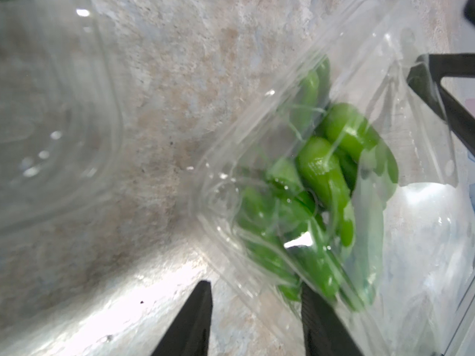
Query: How far to the left or right of where the gripper is pointing is the peppers @ [325, 172]? In centimetres, please. Return JSON. Count left as positive.
Result: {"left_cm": -3.6}
Query: How much further along its pointing direction must the tool tip go to reach the level of the peppers @ [325, 172]? In centimetres, please. Return JSON.
Result: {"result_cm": 5.0}
Query: In the gripper frame, how far must I translate up or down so I'm aligned with the peppers @ [325, 172]? In centimetres, please. Return JSON. Count down as positive.
Result: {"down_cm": -1.8}
